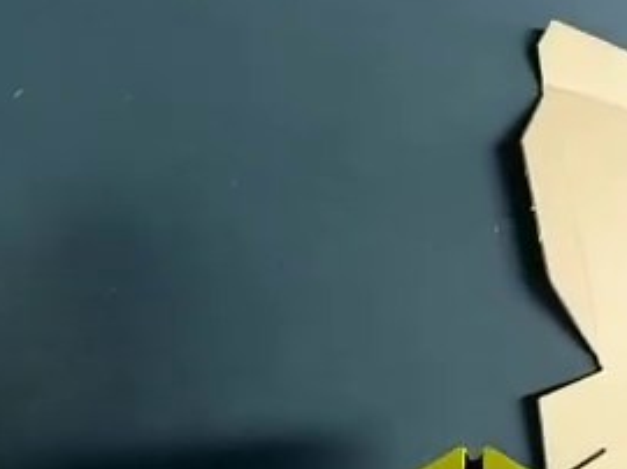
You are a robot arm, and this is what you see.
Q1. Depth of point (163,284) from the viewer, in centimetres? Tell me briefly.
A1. The depth of point (163,284) is 13.8 centimetres.

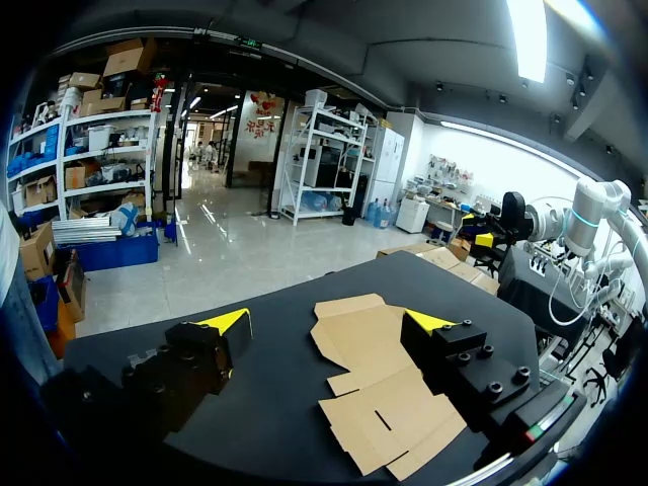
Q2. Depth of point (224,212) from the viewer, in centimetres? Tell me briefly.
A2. The depth of point (224,212) is 315.6 centimetres.

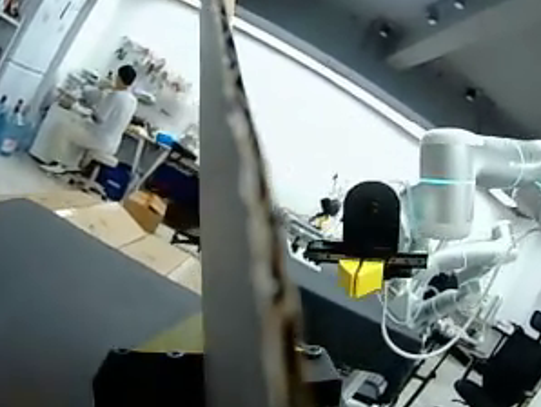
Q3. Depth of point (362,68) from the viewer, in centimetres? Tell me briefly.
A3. The depth of point (362,68) is 449.9 centimetres.

